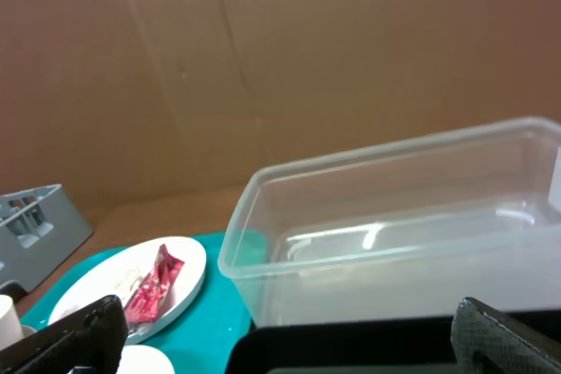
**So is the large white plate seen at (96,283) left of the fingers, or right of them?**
left

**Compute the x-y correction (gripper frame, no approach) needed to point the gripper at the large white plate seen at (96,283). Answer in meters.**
left: 0.251 meters; down: 0.226 meters

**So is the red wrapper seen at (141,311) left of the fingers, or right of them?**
left

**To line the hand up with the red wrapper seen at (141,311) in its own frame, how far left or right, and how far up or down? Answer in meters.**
left: 0.153 meters; down: 0.190 meters

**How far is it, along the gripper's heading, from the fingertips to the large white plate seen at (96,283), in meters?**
0.279 meters

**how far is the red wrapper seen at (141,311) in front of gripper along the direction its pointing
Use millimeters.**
195 millimeters

